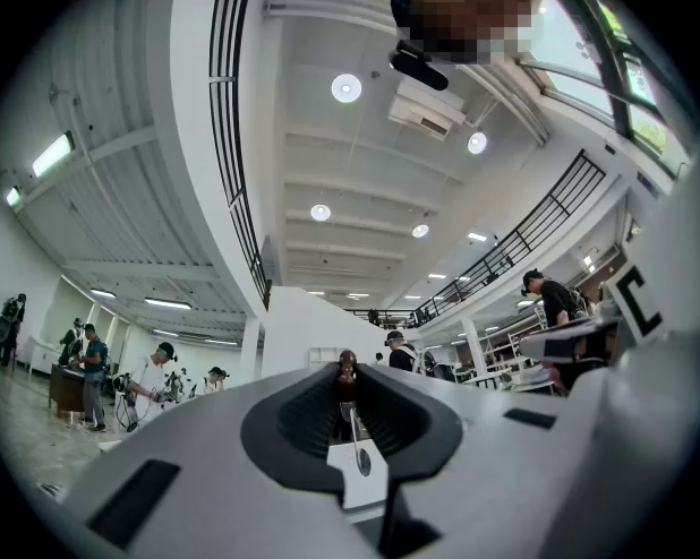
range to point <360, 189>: 5.12 m.
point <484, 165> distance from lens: 4.25 m.
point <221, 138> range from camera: 1.35 m.
